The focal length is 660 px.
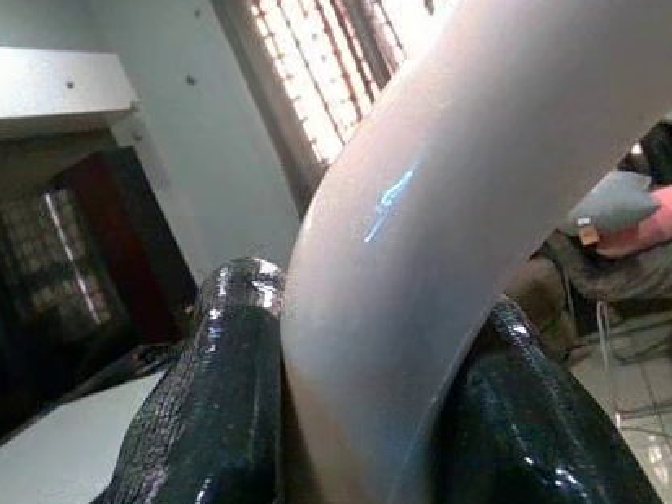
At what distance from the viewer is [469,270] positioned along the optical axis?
0.065m

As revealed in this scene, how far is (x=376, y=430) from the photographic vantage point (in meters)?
0.069

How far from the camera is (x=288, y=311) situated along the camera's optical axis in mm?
75

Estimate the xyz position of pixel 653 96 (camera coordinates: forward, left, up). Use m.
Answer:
(0.067, -0.031, 0.015)

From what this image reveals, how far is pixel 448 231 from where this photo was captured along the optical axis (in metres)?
0.064

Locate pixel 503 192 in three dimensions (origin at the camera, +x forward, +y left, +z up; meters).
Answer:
(0.064, -0.016, 0.006)

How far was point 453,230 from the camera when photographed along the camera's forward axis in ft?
0.211

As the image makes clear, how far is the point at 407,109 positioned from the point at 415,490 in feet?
0.134

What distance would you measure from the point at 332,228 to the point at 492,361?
2.2 centimetres

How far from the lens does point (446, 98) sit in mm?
66

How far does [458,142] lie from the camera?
6.4 cm

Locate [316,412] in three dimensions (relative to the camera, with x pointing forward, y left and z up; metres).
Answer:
(0.069, 0.002, -0.017)

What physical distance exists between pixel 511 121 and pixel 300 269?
2.8 centimetres

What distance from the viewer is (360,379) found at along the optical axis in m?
0.067

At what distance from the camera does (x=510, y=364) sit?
0.069 metres
